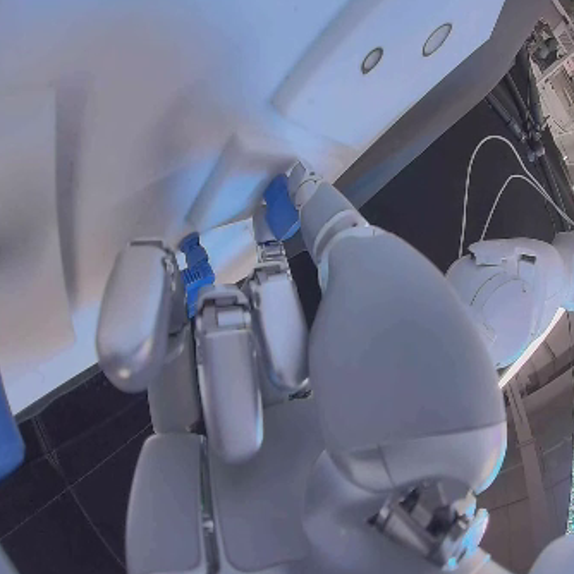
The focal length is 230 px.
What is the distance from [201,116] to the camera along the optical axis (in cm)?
7.0

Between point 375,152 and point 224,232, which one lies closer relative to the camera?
point 224,232

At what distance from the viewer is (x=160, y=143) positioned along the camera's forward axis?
6.8 centimetres

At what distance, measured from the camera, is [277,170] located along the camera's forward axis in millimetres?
126

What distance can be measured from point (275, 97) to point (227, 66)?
28 millimetres

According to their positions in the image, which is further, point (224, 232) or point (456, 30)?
point (224, 232)

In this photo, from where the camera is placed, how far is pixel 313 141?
12.6 centimetres

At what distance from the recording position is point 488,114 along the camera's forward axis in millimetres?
407

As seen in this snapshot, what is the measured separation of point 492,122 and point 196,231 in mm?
766

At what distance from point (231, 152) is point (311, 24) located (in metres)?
0.053

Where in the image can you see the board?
[162,2]

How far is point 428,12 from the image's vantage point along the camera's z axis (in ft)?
0.193

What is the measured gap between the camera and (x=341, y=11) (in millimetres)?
56

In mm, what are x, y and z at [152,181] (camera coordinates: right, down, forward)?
(-54, -31, 79)

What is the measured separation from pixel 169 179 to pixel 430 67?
0.550ft

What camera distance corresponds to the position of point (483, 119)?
1.377ft

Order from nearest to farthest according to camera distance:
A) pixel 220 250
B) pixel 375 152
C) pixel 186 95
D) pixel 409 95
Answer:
pixel 186 95 → pixel 409 95 → pixel 220 250 → pixel 375 152

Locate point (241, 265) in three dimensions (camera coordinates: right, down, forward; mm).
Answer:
(-56, -21, 282)
